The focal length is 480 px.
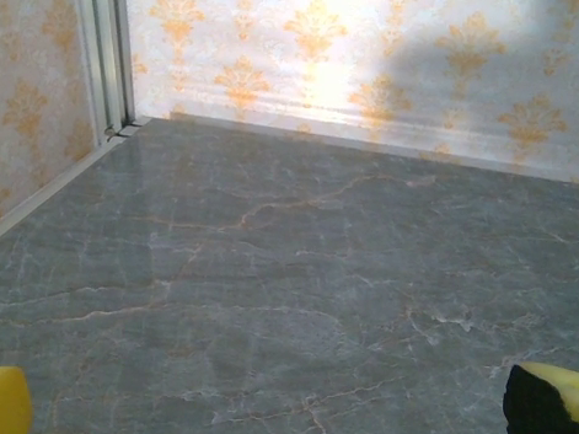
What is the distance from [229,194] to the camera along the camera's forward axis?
0.38 metres

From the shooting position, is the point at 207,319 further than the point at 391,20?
No

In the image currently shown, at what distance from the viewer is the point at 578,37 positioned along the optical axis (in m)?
0.42

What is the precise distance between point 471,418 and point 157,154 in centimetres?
32.3

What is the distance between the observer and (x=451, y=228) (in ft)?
1.20

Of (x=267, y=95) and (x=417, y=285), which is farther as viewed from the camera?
(x=267, y=95)

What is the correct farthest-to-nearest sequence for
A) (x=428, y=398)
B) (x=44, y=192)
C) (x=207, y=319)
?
1. (x=44, y=192)
2. (x=207, y=319)
3. (x=428, y=398)

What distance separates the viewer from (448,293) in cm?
30.3

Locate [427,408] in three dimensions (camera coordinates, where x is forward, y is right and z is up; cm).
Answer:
(23.1, 6.4, -9.0)

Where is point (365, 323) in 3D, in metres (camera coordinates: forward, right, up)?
(0.274, 0.042, -0.060)

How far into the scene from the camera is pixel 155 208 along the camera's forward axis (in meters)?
0.35

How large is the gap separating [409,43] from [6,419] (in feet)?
1.47

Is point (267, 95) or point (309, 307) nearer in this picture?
point (309, 307)

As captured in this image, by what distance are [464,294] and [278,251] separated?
4.67 inches

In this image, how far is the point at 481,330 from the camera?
0.913 ft

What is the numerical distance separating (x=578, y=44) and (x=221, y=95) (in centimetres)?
33.3

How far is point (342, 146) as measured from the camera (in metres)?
0.47

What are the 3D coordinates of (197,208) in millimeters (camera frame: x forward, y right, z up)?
(360, -69, 6)

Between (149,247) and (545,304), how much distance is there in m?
0.25

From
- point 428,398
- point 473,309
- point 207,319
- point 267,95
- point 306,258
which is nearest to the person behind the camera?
point 428,398

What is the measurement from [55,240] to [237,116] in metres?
0.27

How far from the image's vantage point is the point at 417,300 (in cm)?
29.5

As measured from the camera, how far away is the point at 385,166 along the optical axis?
446 mm
